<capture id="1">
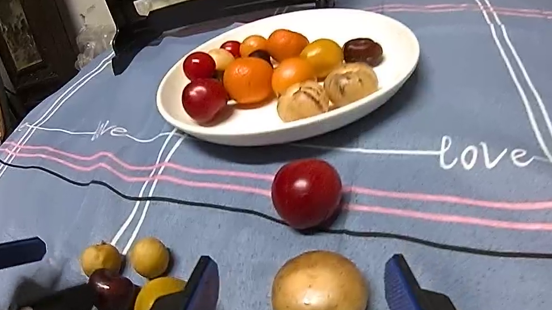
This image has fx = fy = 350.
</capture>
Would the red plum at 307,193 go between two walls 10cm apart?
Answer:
Yes
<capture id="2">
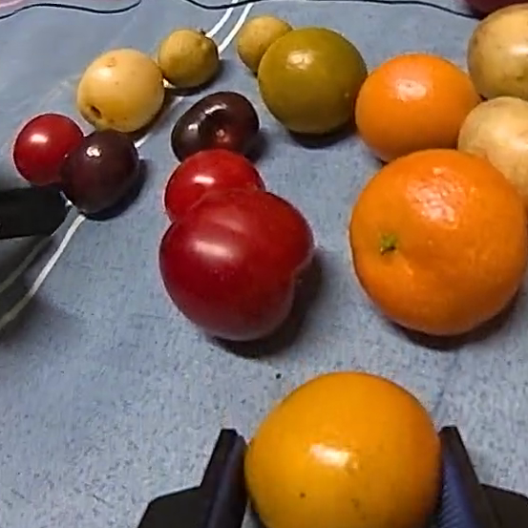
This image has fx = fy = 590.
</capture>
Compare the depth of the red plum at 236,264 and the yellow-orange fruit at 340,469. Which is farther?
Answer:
red plum
